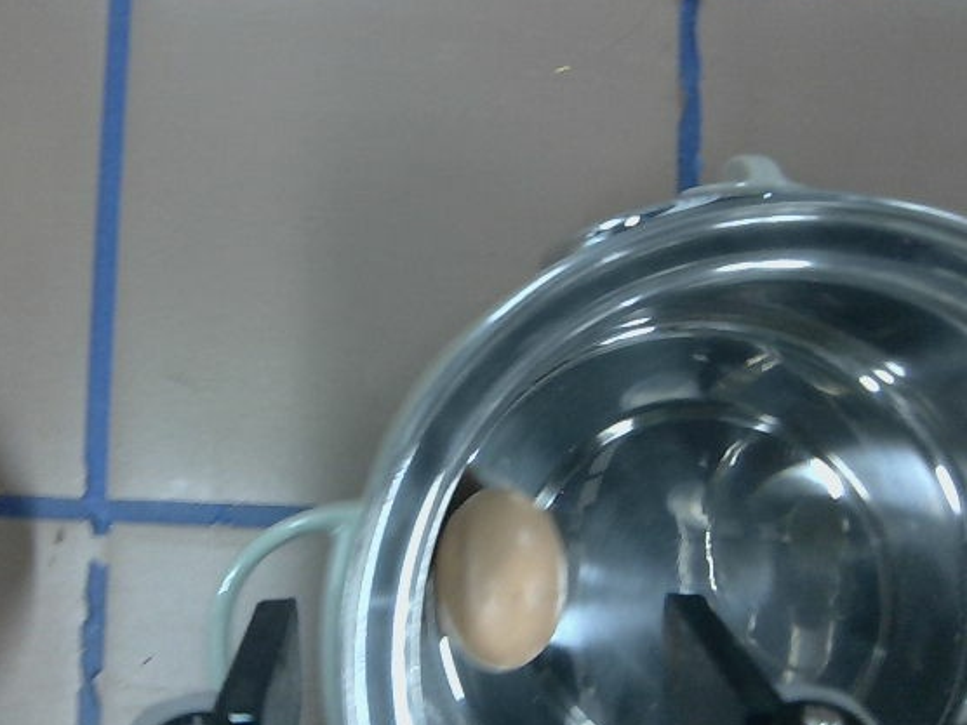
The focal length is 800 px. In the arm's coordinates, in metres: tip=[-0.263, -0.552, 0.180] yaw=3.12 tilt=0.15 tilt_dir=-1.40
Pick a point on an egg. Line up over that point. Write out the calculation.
Egg: at (501, 574)
Going straight down, the gripper lands at: (463, 536)
Offset right in the image: about 0.012 m
Offset up in the image: about -0.012 m
Image right, in the arm's axes = (cos(yaw), sin(yaw)) = (cos(3.12), sin(3.12)) = (-1.000, 0.022)
Image up, in the arm's axes = (-sin(yaw), cos(yaw)) = (-0.022, -1.000)
Move = offset right * image right + offset up * image up = 0.012 * (-1.000, 0.022) + (-0.012) * (-0.022, -1.000) = (-0.012, 0.012) m
Target = tip + move = (-0.263, -0.552) + (-0.012, 0.012) = (-0.275, -0.540) m
Length of the move = sqrt((-0.012)^2 + 0.012^2) = 0.017 m
Lined up before the move (within 0.02 m)? 0.017 < 0.02, so yes
